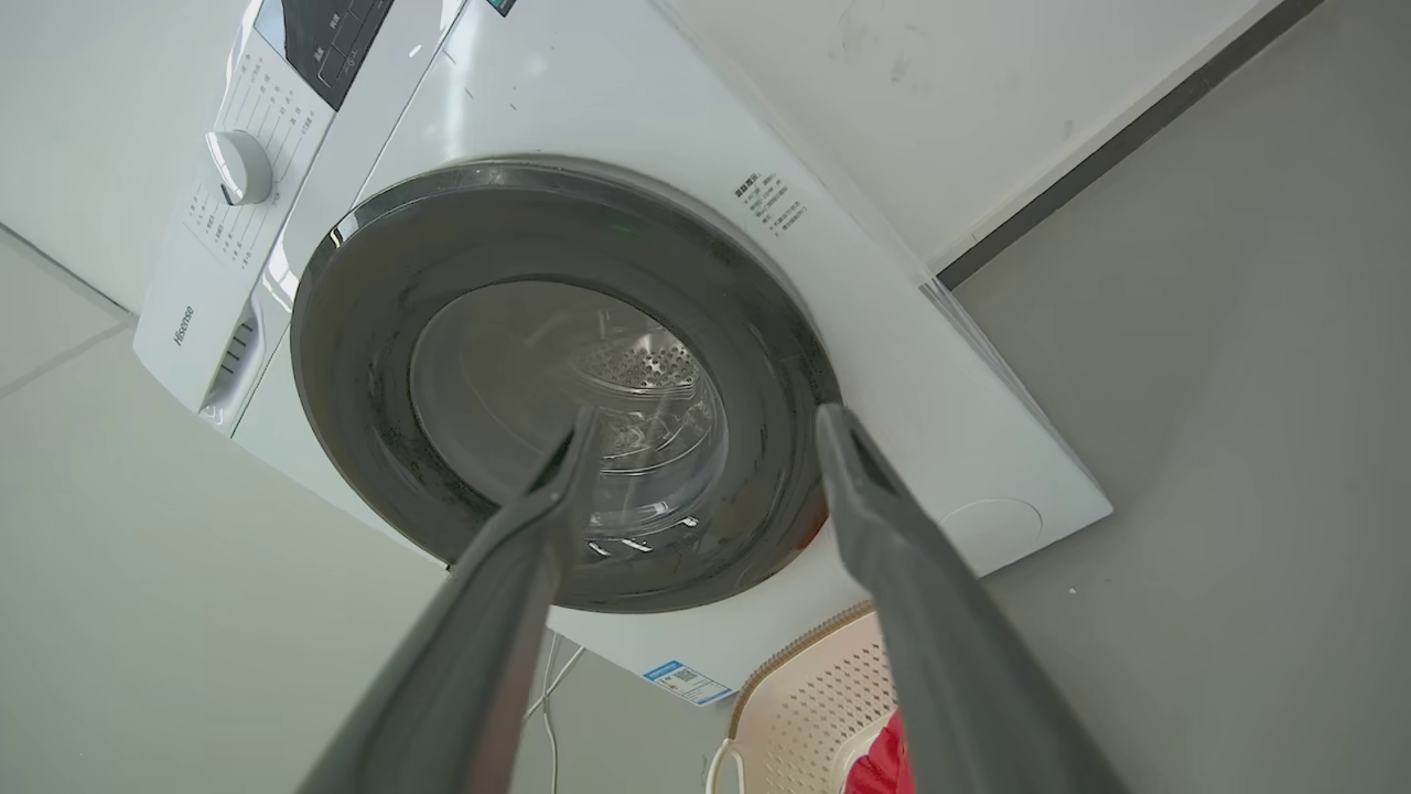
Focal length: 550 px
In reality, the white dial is 4.3 centimeters wide.
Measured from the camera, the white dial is 39.8 centimeters away.
